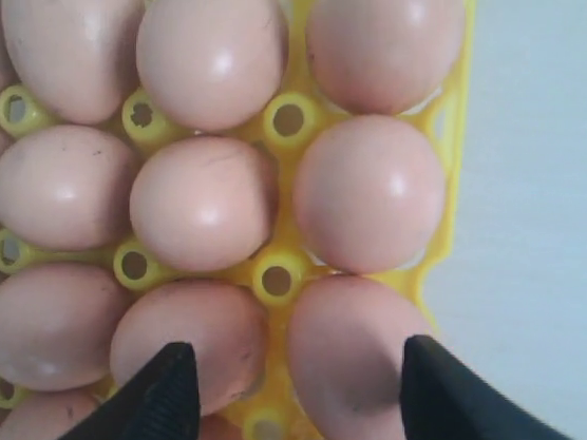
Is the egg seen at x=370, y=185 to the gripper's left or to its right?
right
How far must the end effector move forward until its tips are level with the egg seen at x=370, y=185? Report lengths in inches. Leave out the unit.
1.1
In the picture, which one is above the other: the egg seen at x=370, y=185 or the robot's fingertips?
the egg seen at x=370, y=185
